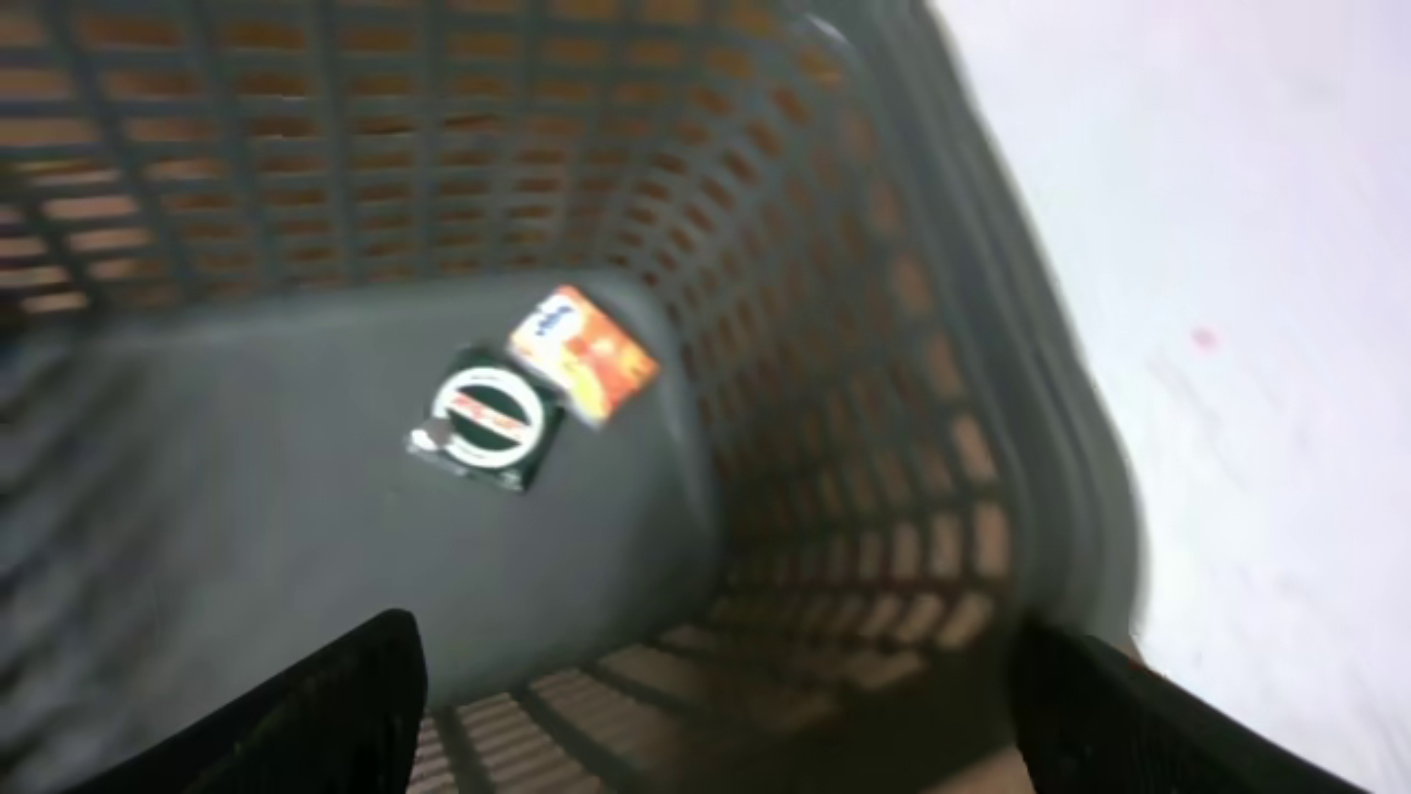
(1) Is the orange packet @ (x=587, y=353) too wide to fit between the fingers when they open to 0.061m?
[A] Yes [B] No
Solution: [A] Yes
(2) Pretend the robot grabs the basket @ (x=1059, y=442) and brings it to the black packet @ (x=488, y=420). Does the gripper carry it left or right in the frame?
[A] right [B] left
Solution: [B] left
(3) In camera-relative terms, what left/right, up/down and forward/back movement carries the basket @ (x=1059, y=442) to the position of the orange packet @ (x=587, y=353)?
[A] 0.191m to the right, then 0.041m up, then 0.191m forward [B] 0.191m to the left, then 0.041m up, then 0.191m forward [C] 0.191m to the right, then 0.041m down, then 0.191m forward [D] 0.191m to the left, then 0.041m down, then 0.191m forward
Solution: [B] 0.191m to the left, then 0.041m up, then 0.191m forward
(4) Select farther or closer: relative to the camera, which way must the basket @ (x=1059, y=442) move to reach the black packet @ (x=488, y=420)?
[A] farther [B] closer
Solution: [A] farther
